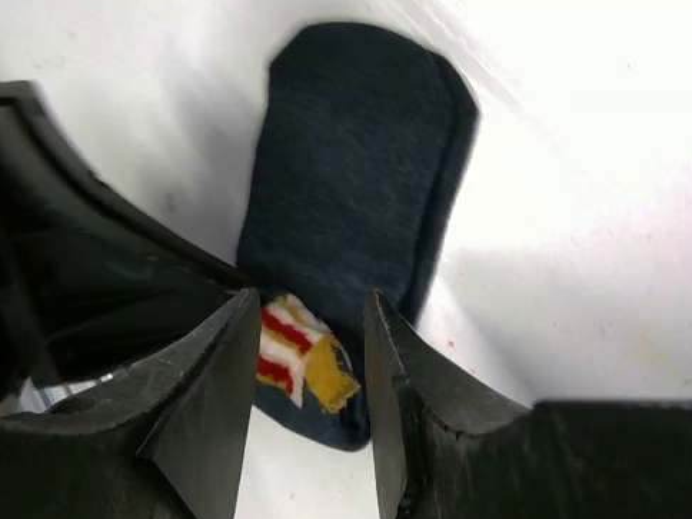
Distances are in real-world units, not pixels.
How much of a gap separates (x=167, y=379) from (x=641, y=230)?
0.144m

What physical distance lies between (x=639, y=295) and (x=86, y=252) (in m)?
0.177

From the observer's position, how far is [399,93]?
0.649 ft

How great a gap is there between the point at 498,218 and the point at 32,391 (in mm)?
301

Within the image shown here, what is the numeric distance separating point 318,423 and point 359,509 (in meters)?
0.044

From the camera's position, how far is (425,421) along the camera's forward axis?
2.76 inches

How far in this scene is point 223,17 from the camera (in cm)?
24.1

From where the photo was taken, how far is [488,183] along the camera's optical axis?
0.624 feet

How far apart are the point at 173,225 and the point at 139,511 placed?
22.1 cm

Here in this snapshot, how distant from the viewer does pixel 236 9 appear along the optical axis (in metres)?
0.236

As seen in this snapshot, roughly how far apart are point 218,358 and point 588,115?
0.445ft

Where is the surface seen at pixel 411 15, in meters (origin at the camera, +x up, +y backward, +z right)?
(0.087, -0.197, 0.023)

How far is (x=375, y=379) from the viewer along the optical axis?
0.393ft

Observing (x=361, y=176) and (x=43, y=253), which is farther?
(x=361, y=176)

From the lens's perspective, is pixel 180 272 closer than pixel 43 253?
No

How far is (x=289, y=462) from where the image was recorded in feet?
0.818

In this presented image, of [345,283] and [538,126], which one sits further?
[345,283]

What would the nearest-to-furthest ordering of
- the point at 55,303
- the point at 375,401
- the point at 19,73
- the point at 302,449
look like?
the point at 375,401
the point at 55,303
the point at 302,449
the point at 19,73

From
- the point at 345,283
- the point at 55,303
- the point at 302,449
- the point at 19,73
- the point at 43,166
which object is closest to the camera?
the point at 43,166

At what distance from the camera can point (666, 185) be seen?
0.537ft

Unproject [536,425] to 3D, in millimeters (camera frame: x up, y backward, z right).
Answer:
(-10, -36, 12)

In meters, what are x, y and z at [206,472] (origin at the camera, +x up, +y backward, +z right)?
(-0.035, -0.094, -0.023)

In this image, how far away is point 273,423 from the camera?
252mm
